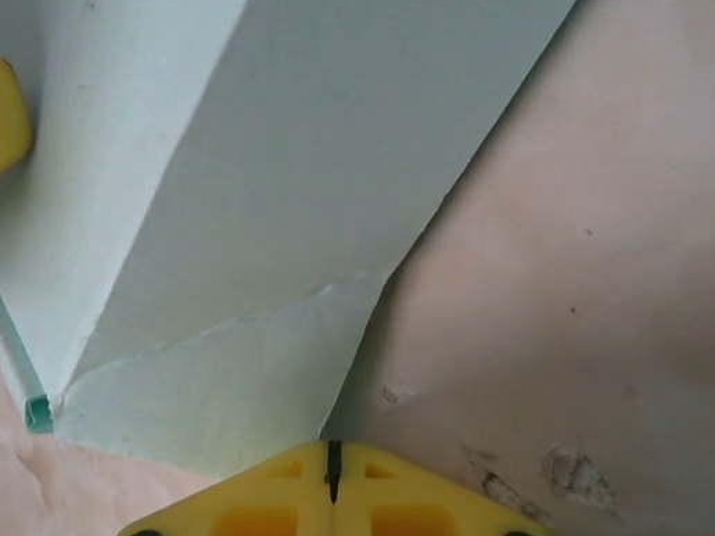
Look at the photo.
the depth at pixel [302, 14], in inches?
It's roughly 2.4 inches from the lens.

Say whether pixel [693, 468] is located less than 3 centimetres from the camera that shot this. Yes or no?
No

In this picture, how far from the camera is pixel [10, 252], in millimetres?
The camera is 90 millimetres from pixel [10, 252].

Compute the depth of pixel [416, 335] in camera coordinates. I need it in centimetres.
Its depth is about 9.0 centimetres.

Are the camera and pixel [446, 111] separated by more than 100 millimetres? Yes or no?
No

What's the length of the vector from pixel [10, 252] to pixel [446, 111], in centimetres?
That's roughly 7.5 centimetres.

